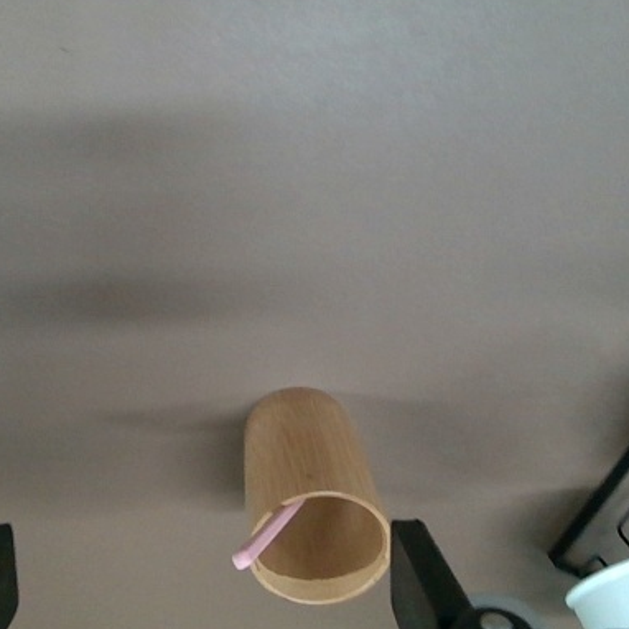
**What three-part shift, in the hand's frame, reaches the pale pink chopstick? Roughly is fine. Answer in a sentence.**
The fingertips need to go 0.02 metres to the right, 0.09 metres down and 0.17 metres forward.

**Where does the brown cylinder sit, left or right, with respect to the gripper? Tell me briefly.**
Confirmed: right.

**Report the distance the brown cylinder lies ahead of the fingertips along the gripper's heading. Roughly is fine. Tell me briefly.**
0.21 metres ahead.

